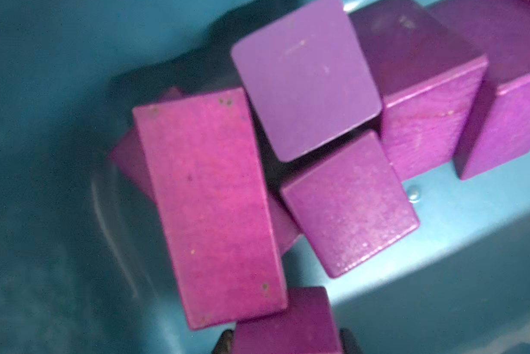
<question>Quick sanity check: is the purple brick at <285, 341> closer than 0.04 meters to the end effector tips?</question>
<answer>yes</answer>
